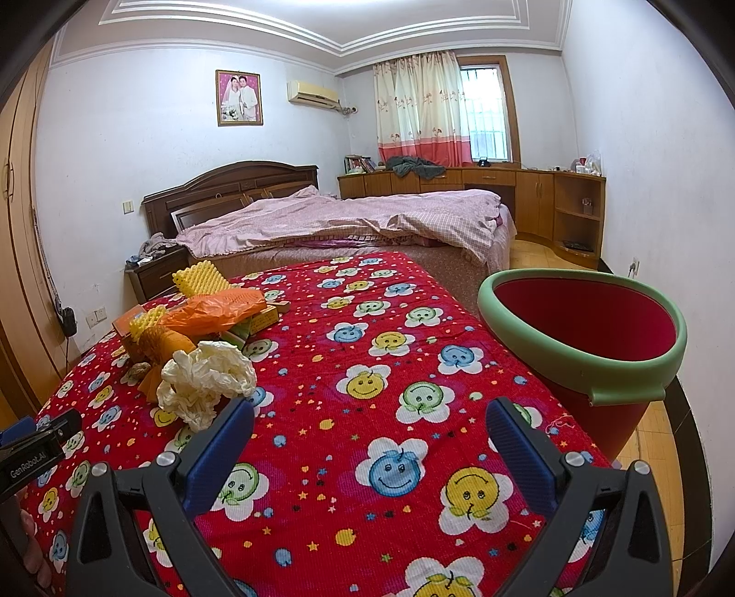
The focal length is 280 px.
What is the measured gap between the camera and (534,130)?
2.309 m

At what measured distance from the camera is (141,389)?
7.28 inches

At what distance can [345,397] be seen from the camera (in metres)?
0.183

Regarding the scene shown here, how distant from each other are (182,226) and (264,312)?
6.994 ft

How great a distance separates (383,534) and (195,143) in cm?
273.9

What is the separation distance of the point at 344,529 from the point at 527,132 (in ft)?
12.210

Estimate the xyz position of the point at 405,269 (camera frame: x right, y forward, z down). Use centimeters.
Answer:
(5.4, 40.6, -7.3)

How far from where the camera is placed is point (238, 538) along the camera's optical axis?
0.306ft

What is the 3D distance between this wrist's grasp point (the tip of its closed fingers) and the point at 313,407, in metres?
0.065

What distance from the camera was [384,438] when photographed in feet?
0.485

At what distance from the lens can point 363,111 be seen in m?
3.212

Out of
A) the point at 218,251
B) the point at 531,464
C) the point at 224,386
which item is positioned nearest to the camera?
the point at 531,464

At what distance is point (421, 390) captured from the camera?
17.9 cm

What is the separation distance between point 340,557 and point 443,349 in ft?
0.548

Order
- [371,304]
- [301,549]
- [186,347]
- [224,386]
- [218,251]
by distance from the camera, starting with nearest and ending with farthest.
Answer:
[301,549], [224,386], [186,347], [371,304], [218,251]

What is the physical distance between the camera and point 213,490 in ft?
0.218

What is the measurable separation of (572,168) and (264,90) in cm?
340.3

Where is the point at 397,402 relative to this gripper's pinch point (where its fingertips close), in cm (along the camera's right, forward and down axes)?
(1.7, 4.4, 1.6)

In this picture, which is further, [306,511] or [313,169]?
[313,169]

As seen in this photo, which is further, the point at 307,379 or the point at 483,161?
the point at 483,161

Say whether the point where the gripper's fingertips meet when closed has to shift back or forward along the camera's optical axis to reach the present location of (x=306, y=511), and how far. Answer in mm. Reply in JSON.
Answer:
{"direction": "back", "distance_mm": 19}

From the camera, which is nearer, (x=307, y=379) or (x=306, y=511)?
(x=306, y=511)

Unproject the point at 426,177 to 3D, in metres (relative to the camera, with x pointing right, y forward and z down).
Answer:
(0.677, 2.954, -1.661)

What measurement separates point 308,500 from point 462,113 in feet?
12.387

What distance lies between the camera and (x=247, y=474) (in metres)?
0.130

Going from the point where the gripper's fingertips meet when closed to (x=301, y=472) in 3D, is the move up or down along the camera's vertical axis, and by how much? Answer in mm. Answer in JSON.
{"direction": "down", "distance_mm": 45}

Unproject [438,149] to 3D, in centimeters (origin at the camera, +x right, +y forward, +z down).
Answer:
(86.1, 296.9, -211.2)
